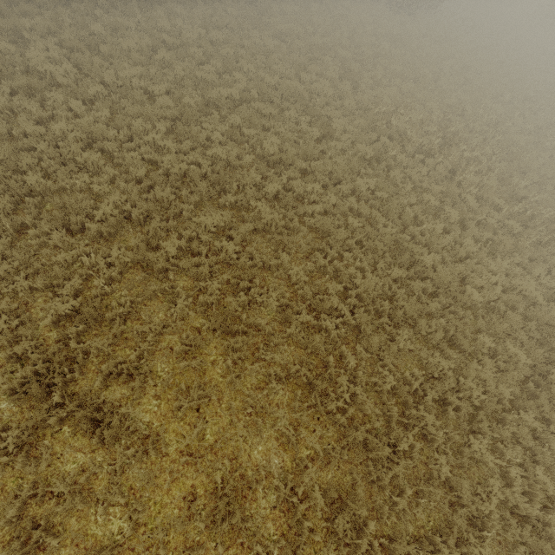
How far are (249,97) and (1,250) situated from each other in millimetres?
10066

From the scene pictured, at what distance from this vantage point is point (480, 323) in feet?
26.1

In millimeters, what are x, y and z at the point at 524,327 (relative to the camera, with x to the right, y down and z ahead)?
(7446, 1505, 8375)

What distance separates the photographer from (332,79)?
1455 cm

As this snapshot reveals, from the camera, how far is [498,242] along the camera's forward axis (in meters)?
9.85

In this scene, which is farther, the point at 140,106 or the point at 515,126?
the point at 515,126

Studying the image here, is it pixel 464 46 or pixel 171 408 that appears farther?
pixel 464 46

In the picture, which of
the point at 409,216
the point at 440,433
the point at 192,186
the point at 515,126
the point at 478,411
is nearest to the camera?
the point at 440,433

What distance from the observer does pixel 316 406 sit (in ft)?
19.5

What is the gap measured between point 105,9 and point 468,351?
21.3m

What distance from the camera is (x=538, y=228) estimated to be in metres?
10.8

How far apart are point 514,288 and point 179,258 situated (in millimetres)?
10752

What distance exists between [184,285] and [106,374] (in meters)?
2.47

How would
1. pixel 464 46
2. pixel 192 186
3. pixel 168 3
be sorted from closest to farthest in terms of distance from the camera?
1. pixel 192 186
2. pixel 168 3
3. pixel 464 46

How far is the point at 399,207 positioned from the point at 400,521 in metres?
8.52

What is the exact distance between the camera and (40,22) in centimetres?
1111

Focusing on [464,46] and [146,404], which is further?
[464,46]

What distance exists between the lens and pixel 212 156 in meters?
9.27

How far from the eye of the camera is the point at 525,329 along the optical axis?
7574 mm

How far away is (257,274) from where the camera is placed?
6.94 meters

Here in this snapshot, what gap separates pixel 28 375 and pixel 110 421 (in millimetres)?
1704

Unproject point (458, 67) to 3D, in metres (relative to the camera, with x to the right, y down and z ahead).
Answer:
(13.33, -15.50, 20.45)

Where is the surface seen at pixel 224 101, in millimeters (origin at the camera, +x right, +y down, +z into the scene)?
(-2105, -6966, 10953)
